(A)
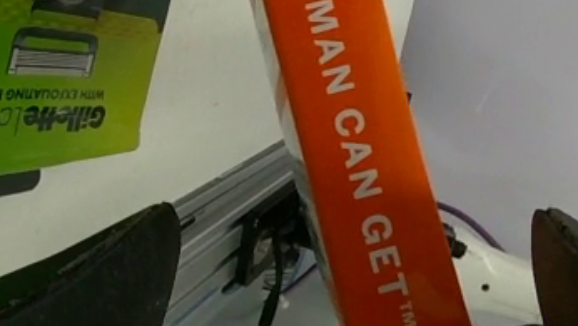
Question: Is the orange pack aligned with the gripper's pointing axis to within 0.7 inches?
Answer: no

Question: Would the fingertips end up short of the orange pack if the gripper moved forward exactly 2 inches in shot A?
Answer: no

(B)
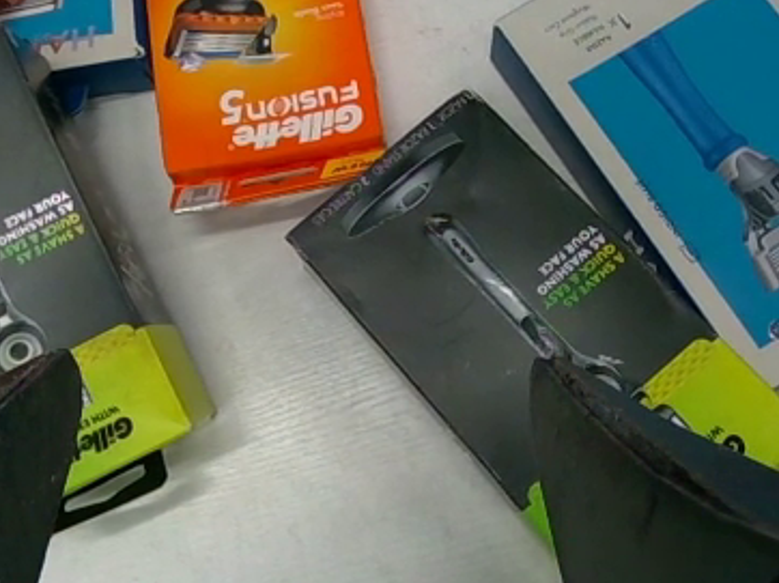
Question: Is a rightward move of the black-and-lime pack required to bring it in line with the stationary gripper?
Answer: no

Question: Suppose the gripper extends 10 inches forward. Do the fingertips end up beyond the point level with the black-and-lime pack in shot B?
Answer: yes

